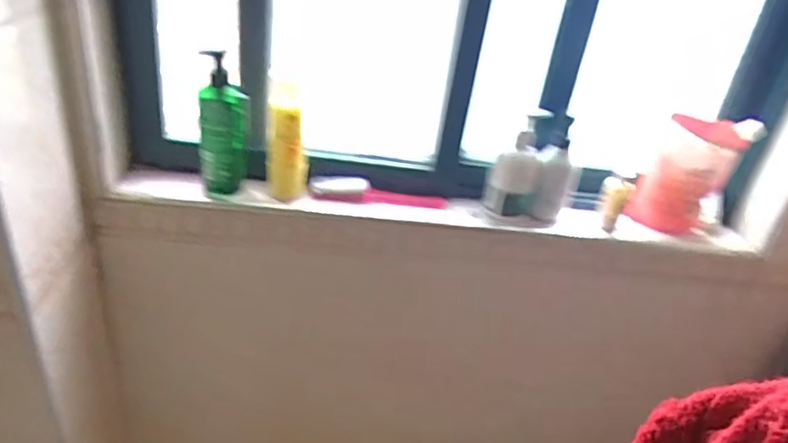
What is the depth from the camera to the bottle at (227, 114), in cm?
89.0
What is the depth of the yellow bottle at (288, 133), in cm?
89.7
